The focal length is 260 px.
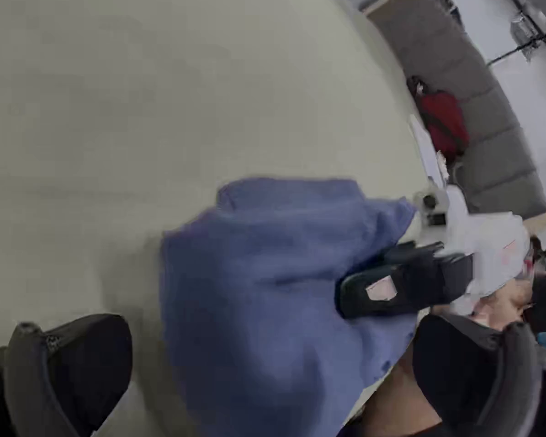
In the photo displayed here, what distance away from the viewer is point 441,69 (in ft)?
2.472

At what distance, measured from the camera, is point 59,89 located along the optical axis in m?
0.099

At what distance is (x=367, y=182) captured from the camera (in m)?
0.302

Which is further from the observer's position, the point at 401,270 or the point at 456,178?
the point at 456,178

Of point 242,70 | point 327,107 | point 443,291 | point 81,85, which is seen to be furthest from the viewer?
point 327,107

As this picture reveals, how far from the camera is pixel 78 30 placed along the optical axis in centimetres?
10.8

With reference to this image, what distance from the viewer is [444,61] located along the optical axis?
73.6cm

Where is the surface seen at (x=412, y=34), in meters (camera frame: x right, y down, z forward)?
(0.597, -0.758, 0.802)

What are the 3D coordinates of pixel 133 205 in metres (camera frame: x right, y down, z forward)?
(-0.070, -0.005, 0.118)

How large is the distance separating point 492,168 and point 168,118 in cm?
100.8

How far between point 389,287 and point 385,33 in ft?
3.939

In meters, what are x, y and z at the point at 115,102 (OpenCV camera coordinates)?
(-0.092, -0.065, 0.122)

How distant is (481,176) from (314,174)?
0.865m

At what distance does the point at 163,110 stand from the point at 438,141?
2.799 ft

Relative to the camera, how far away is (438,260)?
0.554 ft

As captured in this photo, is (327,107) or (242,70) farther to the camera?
(327,107)

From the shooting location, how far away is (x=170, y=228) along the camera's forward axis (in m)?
0.129

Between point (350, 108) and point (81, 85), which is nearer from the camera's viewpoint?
point (81, 85)

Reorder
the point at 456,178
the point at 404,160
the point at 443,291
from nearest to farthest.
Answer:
the point at 443,291 < the point at 404,160 < the point at 456,178

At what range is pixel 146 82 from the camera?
0.456 feet

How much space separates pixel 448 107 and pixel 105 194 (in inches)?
38.17

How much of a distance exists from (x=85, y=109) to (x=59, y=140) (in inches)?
0.96

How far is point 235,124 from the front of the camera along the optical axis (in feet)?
0.595
